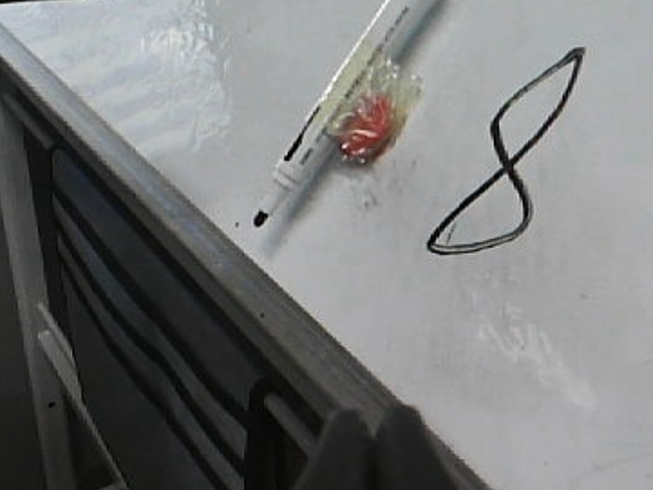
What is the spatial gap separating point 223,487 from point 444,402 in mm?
327

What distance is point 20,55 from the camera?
69.5 centimetres

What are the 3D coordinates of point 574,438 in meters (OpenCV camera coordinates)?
(0.077, 0.060, 0.274)

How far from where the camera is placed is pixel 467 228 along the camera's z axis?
334mm

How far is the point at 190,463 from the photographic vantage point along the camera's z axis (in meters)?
0.662

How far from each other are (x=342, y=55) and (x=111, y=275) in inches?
13.34

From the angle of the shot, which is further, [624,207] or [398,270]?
[398,270]

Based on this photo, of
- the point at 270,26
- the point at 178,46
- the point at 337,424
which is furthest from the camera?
the point at 178,46

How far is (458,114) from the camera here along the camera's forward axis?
1.183ft

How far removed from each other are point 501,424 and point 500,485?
2.0 centimetres

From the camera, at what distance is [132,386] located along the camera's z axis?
2.437 ft

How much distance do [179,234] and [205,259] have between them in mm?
31

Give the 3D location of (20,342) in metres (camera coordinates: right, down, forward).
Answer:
(-0.407, 0.130, 1.215)

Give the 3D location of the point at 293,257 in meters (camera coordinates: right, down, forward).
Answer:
(-0.014, 0.006, 0.393)

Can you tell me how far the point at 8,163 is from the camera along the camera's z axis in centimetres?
104.8

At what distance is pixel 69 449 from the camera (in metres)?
1.323

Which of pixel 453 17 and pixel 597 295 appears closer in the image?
pixel 597 295

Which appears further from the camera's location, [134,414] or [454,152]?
[134,414]

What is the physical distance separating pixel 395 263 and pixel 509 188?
55 mm

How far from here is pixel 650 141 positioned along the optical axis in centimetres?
29.5

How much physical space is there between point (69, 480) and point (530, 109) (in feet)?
3.874

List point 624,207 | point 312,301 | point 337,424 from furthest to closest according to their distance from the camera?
1. point 312,301
2. point 624,207
3. point 337,424

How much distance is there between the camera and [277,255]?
0.401m
